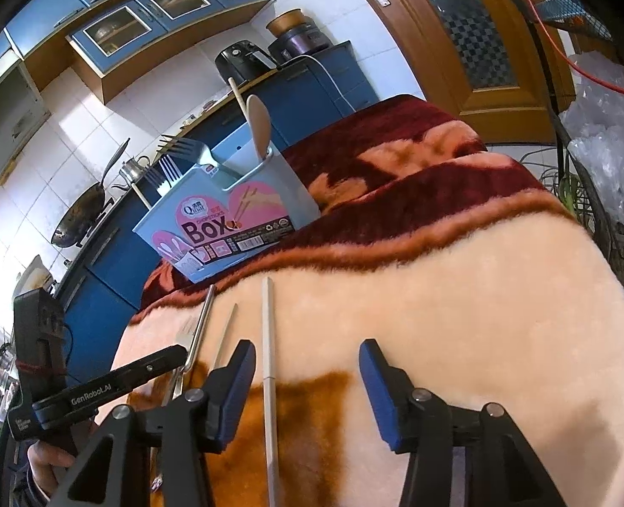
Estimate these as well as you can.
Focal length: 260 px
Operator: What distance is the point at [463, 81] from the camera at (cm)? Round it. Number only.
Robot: 90
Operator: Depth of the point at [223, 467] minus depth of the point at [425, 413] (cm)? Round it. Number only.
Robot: 4
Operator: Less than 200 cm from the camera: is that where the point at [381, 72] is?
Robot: yes
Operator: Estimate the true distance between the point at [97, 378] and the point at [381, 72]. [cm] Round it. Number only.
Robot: 165
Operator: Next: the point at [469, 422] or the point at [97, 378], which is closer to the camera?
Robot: point at [469, 422]
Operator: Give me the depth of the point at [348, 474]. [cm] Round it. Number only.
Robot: 8
